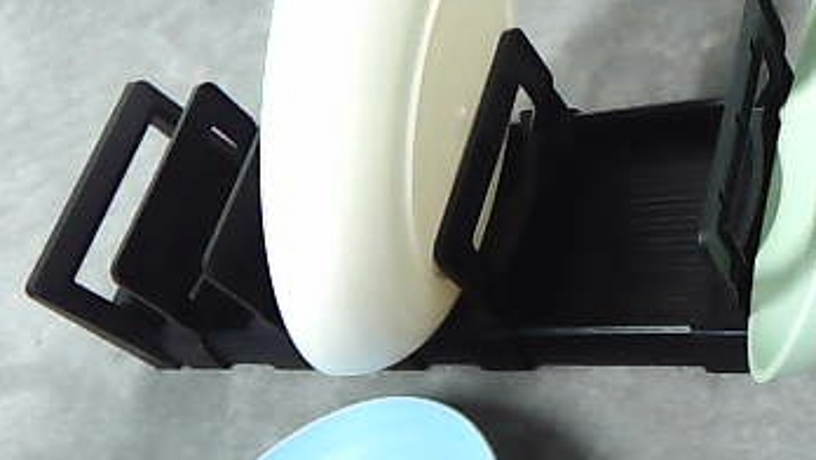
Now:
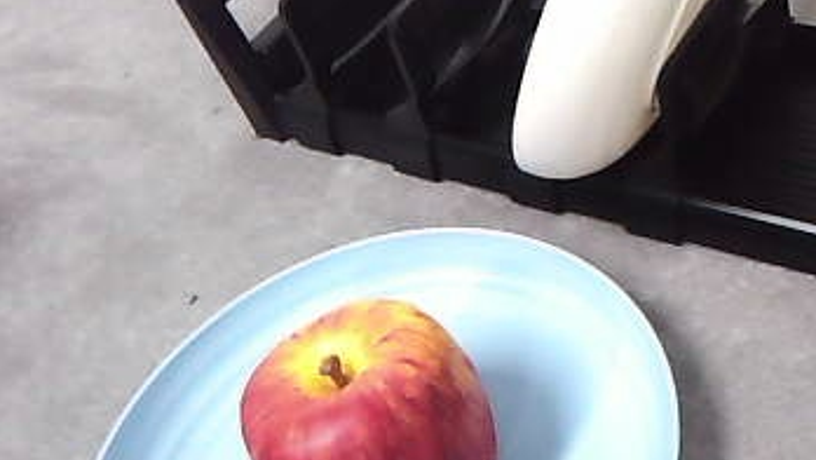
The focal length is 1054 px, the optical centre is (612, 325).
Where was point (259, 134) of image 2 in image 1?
[158, 369]
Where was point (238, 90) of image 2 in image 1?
[120, 343]
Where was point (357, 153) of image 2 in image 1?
[242, 362]
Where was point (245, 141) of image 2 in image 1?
[148, 380]
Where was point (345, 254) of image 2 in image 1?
out of view
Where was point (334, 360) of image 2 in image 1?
out of view
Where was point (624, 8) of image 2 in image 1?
[344, 252]
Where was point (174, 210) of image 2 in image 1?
out of view
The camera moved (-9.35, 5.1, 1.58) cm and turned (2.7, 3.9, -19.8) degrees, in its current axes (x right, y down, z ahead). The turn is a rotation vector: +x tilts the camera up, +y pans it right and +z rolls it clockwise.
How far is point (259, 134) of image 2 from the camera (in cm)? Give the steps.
Match in image 1: (158, 369)
Lens distortion: small
Corrected for the turn = (158, 369) rotated by (-2.7, -3.9, 19.8) degrees = (76, 246)
Disparity in x = 76 - 259 = -183 px
Pixels from centre = 76 - 612 = -536 px
Depth = (focal length · move right - pixels from centre · move ahead) / disparity = (1054 · (-9.35) - (-536) · 1.58) / (-183) = (-9854.9 - (-846.88)) / (-183) = -9008.02 / (-183) = 49.2 cm
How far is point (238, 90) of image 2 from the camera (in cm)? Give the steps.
Match in image 1: (120, 343)
Lens distortion: small
Corrected for the turn = (120, 343) rotated by (-2.7, -3.9, 19.8) degrees = (47, 207)
Disparity in x = 47 - 238 = -191 px
Pixels from centre = 47 - 612 = -565 px
Depth = (focal length · move right - pixels from centre · move ahead) / disparity = (1054 · (-9.35) - (-565) · 1.58) / (-191) = (-9854.9 - (-892.7)) / (-191) = -8962.2 / (-191) = 46.9 cm
